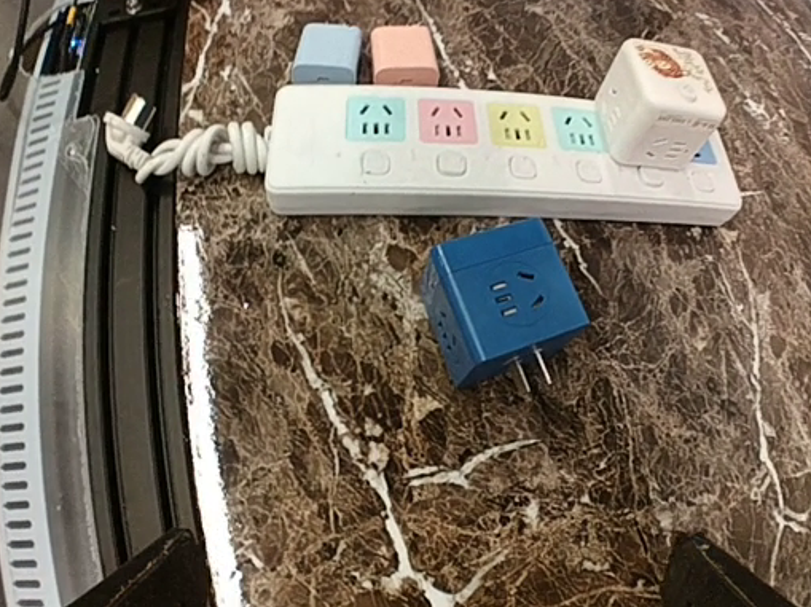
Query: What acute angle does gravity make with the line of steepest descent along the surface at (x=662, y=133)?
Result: Roughly 1 degree.
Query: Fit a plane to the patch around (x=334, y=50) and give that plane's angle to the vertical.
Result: Roughly 87 degrees.
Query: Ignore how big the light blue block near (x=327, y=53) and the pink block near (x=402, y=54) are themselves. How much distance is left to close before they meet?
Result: Roughly 8 millimeters.
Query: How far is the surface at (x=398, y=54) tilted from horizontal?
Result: Roughly 4 degrees.
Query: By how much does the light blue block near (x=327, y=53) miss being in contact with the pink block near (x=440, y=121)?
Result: Roughly 49 millimeters.
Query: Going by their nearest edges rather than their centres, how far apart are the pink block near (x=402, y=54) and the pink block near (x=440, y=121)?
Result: Roughly 30 millimeters.
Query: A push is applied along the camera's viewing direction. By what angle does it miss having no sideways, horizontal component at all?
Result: Roughly 21 degrees.
